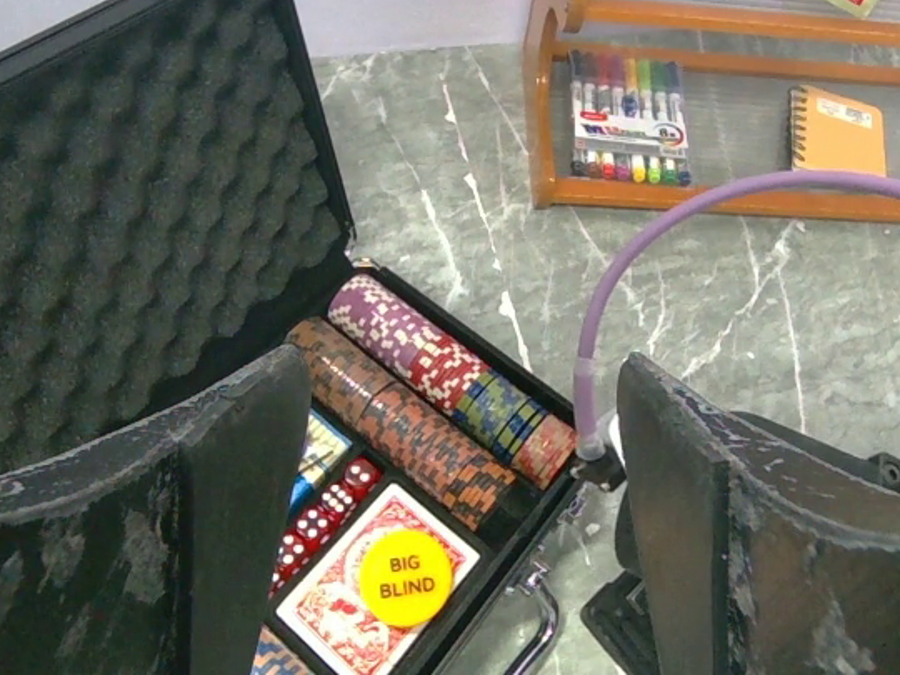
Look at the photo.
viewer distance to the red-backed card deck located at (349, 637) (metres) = 0.367
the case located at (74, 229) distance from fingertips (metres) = 0.262
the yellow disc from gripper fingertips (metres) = 0.271
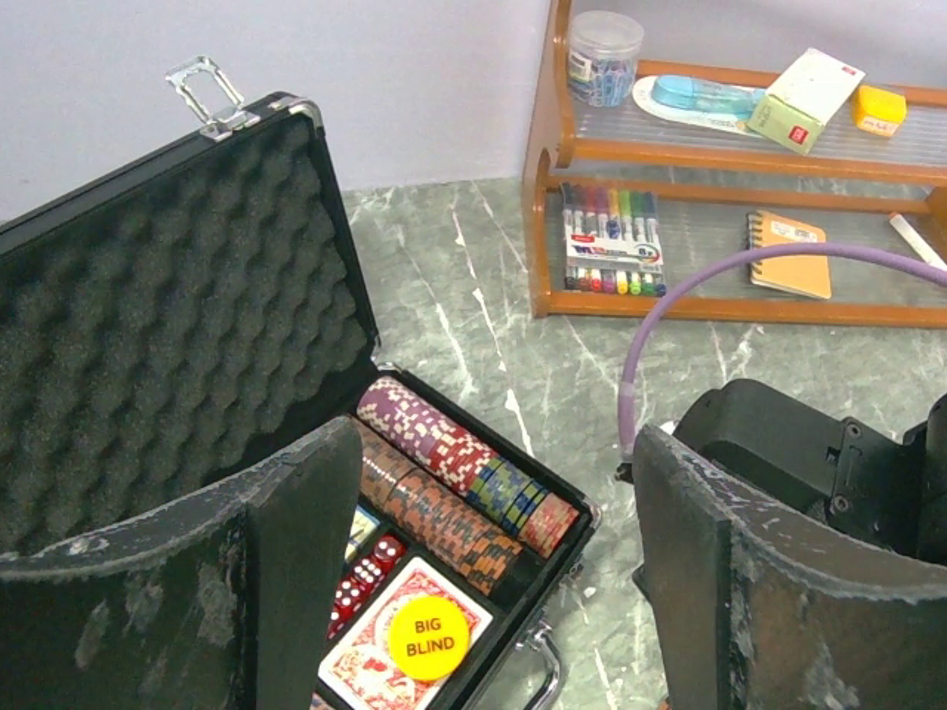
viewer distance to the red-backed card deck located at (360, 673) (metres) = 0.377
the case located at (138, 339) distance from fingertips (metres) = 0.276
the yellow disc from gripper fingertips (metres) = 0.285
